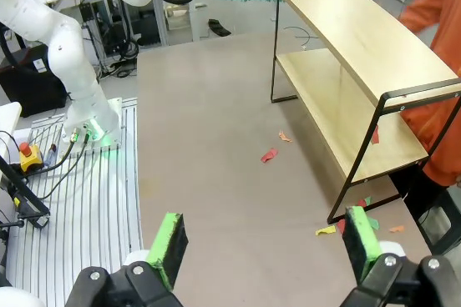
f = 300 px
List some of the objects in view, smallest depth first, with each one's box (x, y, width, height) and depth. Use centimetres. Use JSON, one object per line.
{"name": "yellow paper scrap", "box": [316, 225, 21, 10], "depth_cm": 60.0}
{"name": "red paper scrap", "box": [261, 148, 17, 15], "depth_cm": 74.3}

